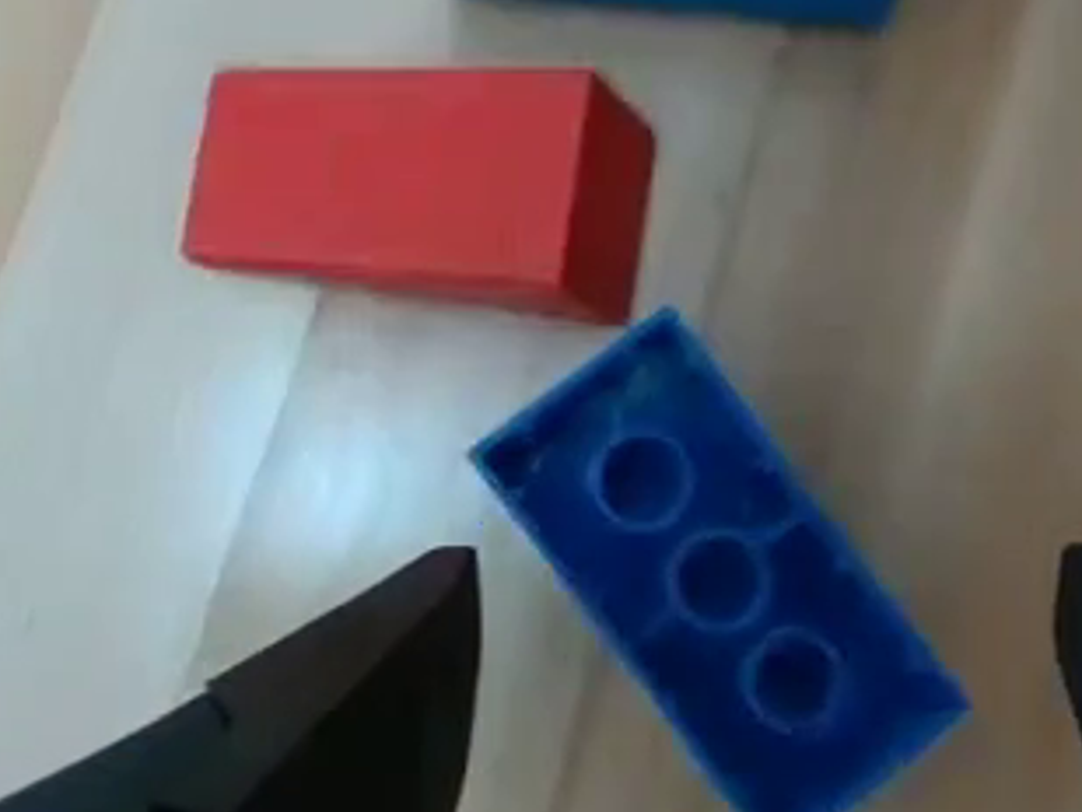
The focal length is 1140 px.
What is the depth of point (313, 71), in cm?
15.7
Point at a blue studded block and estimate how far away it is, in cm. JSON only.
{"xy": [716, 579], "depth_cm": 14.5}
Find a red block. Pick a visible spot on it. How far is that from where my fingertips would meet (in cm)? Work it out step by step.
Where the fingertips would meet: pixel (766, 605), depth ≈ 11.0 cm
Red block: pixel (418, 190), depth ≈ 14.9 cm
Forward = object depth - fingertip depth = 14.9 - 11.0 = 3.9 cm
Right of the fingertips ≈ -4.2 cm
Down from the fingertips ≈ -4.8 cm
Straight-line distance = √(forward² + right² + down²) = √(3.9² + (-4.2)² + (-4.8)²) = 7.5 cm
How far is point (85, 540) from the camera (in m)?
0.16
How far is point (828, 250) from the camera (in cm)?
17.0
